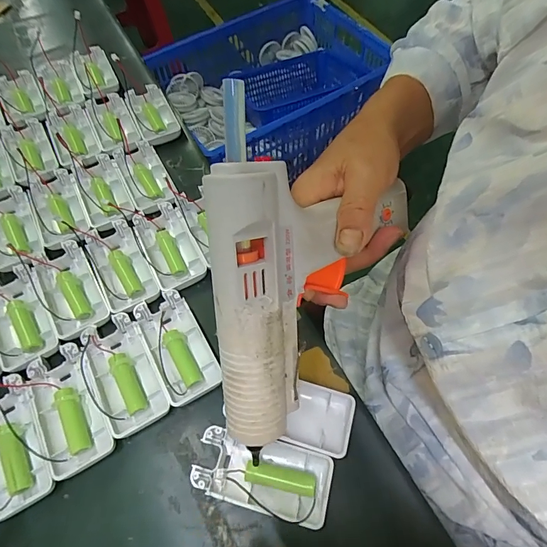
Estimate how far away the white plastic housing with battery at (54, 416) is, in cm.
28.7
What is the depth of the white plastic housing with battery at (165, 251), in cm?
35.4
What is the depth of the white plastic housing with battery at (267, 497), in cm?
26.8
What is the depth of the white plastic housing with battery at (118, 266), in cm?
34.7
